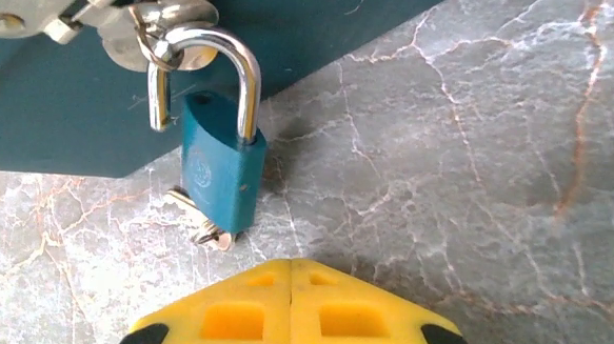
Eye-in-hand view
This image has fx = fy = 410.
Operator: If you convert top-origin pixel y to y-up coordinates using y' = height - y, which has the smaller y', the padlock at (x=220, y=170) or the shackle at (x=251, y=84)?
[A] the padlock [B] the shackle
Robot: A
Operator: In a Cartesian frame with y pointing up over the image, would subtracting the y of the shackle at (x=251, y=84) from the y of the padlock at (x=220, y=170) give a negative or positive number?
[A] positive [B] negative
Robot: B
